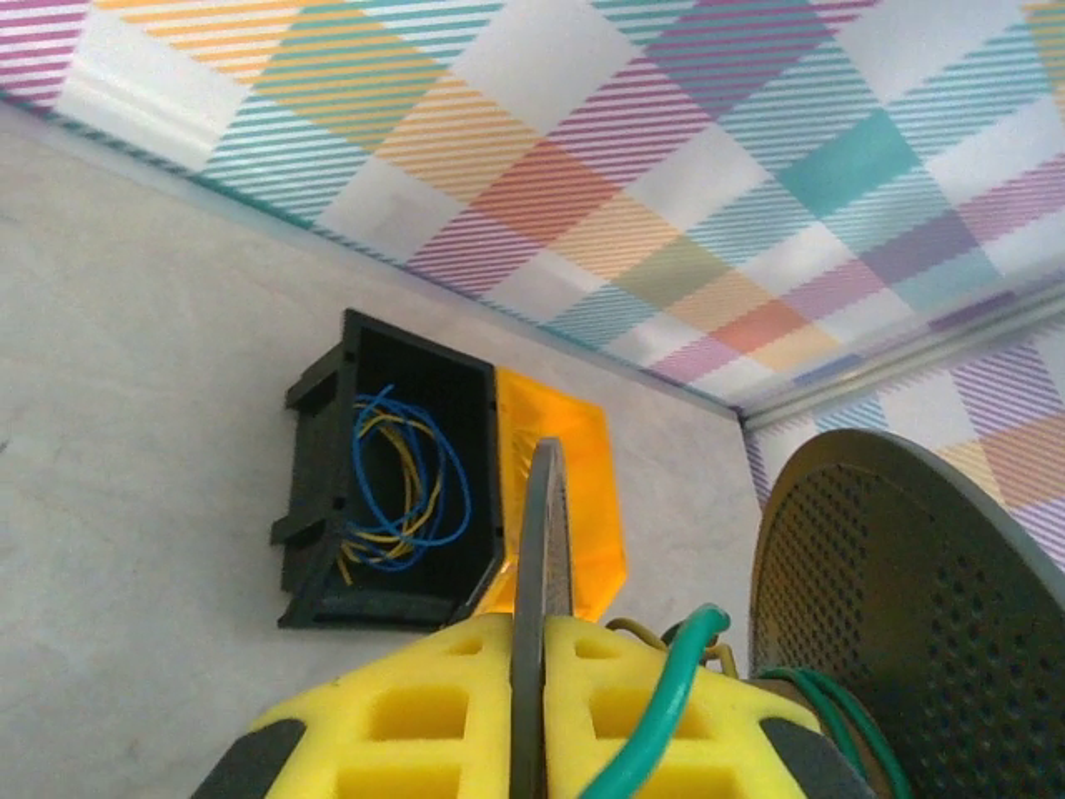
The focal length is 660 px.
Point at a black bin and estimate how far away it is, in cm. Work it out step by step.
Position in the image: (438, 591)
Endpoints: (385, 624), (389, 325)
Span in pixels = sqrt((389 - 385)^2 + (624 - 325)^2) = 299 px
Physical span: about 18.2 cm
Distance = focal length * physical span / span in pixels = 660 * 18.2 / 299 = 40.2 cm
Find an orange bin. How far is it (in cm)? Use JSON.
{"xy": [538, 411], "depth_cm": 51.6}
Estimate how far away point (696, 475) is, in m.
0.774
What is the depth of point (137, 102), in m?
0.405
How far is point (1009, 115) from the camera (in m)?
0.492
